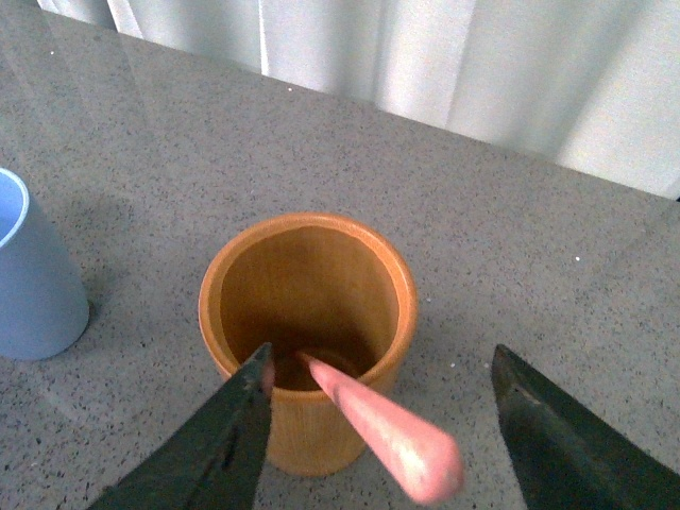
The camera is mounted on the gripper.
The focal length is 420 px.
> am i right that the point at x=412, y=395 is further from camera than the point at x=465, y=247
No
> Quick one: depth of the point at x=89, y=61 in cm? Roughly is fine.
48 centimeters
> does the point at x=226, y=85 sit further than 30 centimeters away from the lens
Yes
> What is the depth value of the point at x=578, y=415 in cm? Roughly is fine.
7 centimeters
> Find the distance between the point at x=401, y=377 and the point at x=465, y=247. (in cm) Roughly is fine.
13 centimeters
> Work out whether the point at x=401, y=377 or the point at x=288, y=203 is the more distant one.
The point at x=288, y=203
